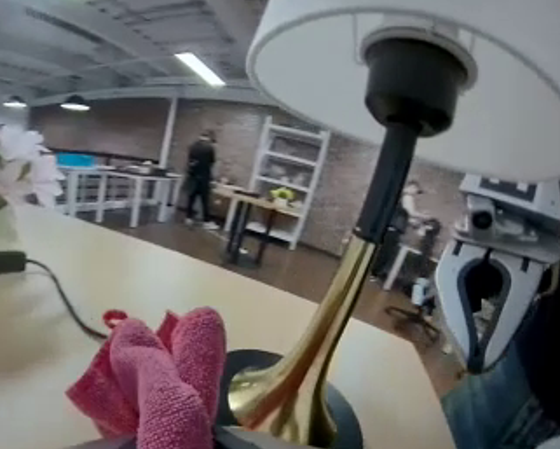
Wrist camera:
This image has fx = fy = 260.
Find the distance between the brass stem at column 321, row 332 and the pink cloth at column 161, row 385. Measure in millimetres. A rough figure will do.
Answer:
Roughly 102 millimeters
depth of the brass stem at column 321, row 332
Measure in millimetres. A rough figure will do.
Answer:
Roughly 151 millimeters
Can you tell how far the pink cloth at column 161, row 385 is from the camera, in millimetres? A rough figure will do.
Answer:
Roughly 73 millimeters
